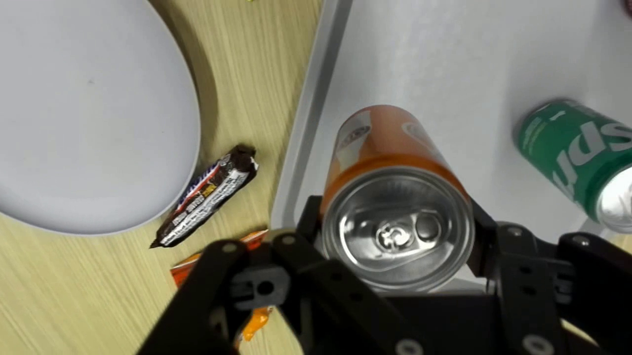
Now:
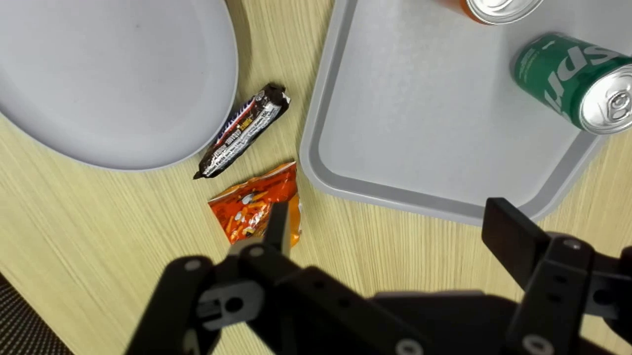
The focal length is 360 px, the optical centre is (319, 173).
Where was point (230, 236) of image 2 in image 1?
hidden
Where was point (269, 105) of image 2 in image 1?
[234, 172]
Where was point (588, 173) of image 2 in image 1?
hidden
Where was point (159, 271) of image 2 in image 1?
[119, 340]
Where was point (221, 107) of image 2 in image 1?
[183, 170]
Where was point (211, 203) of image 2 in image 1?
[174, 270]
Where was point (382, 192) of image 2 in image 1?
hidden
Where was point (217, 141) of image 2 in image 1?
[178, 207]
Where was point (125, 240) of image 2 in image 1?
[80, 305]
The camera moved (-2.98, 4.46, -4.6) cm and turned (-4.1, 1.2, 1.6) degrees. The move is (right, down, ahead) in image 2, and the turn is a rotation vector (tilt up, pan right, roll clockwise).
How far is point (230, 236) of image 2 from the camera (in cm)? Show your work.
Match in image 1: hidden, so can't triangulate
Depth ~ 41.1 cm
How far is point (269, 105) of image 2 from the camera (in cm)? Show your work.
Match in image 1: (234, 172)
Lens distortion: small
Without the rotation = (234, 172) rotated by (4.1, -1.2, -1.6) degrees = (225, 149)
Shift in x = 225 - 269 = -44 px
Pixels from centre = 225 - 319 = -94 px
Depth = (focal length * move right - pixels from centre * move ahead) / shift = (360 * (-2.98) - (-94) * (-4.6)) / (-44) = (-1072.8 - 432.4) / (-44) = -1505.2 / (-44) = 34.2 cm
